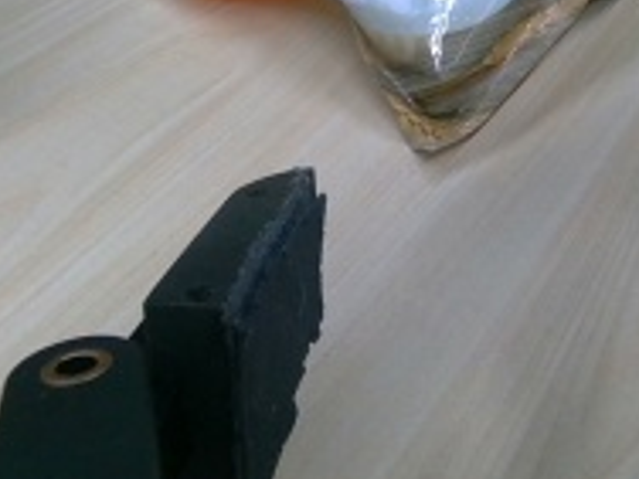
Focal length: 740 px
Who is nearer to the camera, point (436, 11) or point (263, 191)?
Answer: Point (263, 191).
Who is nearer to the camera, point (8, 399) or point (633, 253)?
Answer: Point (8, 399).
Who is nearer to the camera, point (572, 69) or point (487, 385)?
Answer: Point (487, 385).
How far off is point (181, 229) from whoever took this picture? A rough figure will do.
Answer: Around 22 centimetres.
